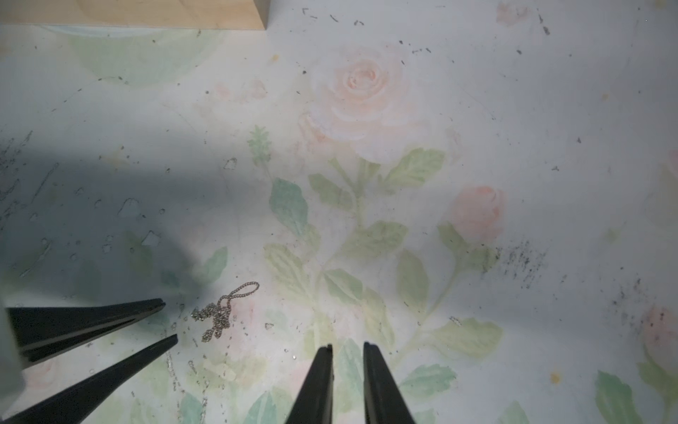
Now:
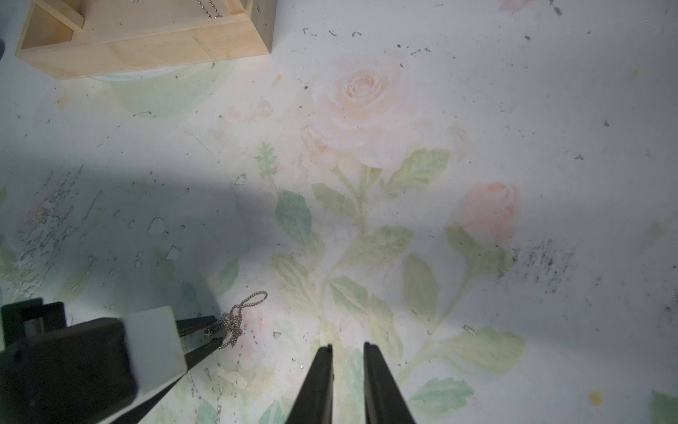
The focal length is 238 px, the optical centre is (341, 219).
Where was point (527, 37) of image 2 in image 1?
[518, 51]
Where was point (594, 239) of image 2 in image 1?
[563, 242]
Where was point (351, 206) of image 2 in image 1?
[348, 199]
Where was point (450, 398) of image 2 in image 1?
[436, 382]
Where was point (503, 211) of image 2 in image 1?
[490, 213]
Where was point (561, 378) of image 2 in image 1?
[529, 362]
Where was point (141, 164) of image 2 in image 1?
[109, 137]
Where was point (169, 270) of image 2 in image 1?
[146, 257]
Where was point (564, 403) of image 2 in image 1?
[531, 383]
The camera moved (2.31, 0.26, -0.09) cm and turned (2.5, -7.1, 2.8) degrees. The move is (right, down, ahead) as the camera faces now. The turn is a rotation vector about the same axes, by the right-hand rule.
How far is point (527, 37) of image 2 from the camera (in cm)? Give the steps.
Same point in image 1: (518, 51)
Lens distortion: small, but non-square pixels can throw off triangulation
Depth by eye ≈ 20.7 cm
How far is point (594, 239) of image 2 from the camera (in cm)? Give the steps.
Same point in image 1: (563, 242)
Lens distortion: small
Corrected for the turn = (563, 242) rotated by (-2.5, 7.1, -2.8) degrees = (628, 243)
Shift in x = 628 - 594 = 34 px
Pixels from centre = 628 - 341 = 287 px
Depth = (focal length · move right - pixels from centre · move ahead) / shift = (238 · 2.31 - 287 · (-0.09)) / 34 = (549.78 - (-25.83)) / 34 = 575.61 / 34 = 16.9 cm
